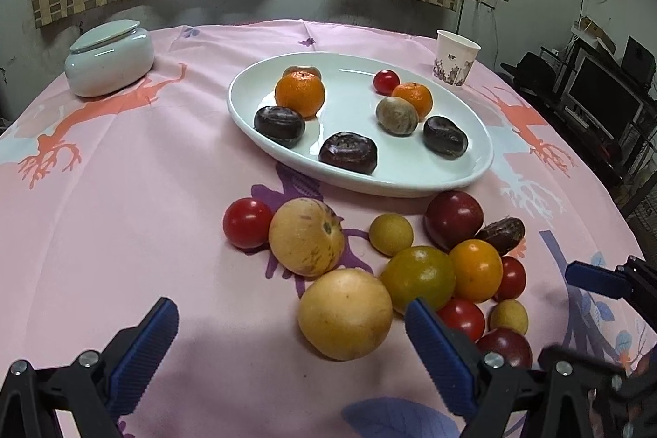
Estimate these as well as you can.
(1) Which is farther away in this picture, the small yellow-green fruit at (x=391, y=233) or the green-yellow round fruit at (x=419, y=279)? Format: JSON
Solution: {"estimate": "small yellow-green fruit"}
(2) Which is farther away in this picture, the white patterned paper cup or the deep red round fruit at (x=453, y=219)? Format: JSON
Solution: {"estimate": "white patterned paper cup"}
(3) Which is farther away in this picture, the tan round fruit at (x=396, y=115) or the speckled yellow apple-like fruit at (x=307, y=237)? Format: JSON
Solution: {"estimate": "tan round fruit"}
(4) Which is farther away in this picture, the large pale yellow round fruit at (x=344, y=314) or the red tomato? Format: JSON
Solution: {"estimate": "red tomato"}
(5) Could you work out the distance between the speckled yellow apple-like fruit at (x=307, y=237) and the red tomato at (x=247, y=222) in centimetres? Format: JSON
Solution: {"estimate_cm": 3.6}
